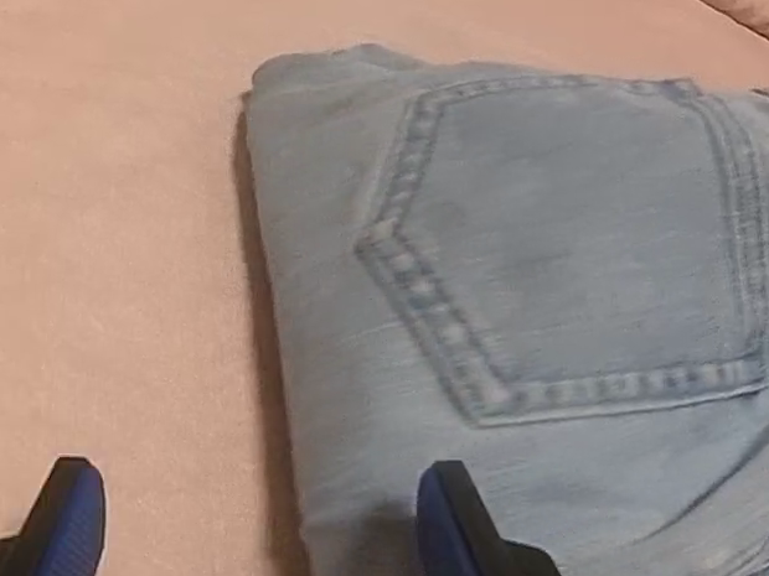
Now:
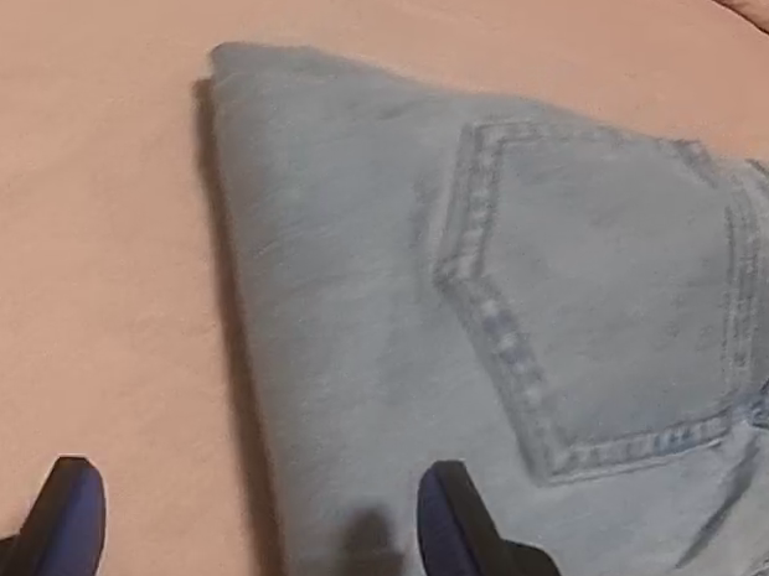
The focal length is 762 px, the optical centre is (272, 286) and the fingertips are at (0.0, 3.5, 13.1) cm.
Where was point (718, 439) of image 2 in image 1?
[745, 387]
